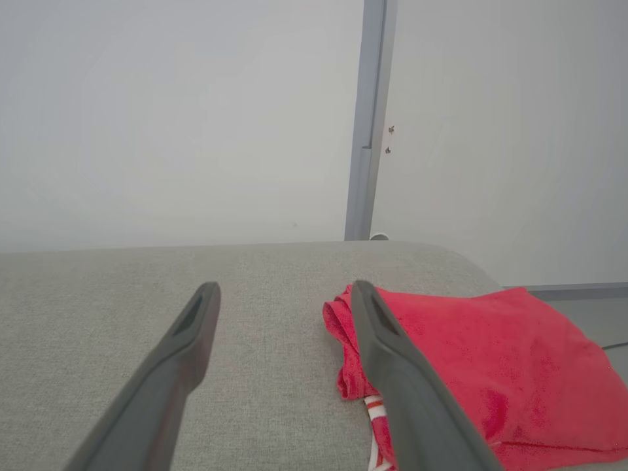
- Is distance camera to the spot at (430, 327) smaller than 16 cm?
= no
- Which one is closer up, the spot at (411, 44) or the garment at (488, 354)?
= garment at (488, 354)
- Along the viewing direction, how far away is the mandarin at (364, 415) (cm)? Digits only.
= not in frame
